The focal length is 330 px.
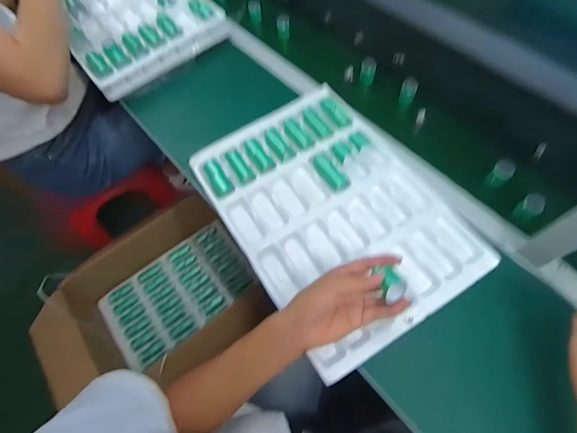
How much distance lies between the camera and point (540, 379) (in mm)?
449

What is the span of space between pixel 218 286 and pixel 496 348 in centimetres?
77.9

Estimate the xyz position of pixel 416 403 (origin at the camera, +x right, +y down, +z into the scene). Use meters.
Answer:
(0.211, 0.308, 0.549)

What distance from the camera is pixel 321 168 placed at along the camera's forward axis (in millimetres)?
598

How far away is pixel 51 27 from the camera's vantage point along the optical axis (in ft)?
2.00

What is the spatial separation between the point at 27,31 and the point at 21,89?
0.366 feet

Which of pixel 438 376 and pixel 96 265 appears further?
pixel 96 265

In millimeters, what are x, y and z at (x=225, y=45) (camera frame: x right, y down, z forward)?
(-146, -395, 767)

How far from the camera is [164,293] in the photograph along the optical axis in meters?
1.06

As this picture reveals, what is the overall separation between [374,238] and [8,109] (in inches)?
29.61

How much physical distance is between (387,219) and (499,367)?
0.27 m

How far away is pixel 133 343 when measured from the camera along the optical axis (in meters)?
1.00

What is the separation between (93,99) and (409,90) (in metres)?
0.72

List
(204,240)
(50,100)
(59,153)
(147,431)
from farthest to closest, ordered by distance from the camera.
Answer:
(204,240), (59,153), (50,100), (147,431)

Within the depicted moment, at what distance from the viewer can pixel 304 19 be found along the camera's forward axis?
813mm

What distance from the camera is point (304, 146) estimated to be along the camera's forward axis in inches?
24.30

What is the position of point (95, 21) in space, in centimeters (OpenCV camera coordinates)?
(-44.5, -44.8, 76.4)

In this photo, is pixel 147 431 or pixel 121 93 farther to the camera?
pixel 121 93

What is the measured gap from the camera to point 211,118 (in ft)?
2.50

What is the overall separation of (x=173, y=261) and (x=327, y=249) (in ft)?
2.38

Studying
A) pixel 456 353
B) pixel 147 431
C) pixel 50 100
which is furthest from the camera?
pixel 50 100

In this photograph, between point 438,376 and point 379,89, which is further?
point 379,89

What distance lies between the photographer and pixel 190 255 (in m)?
1.11
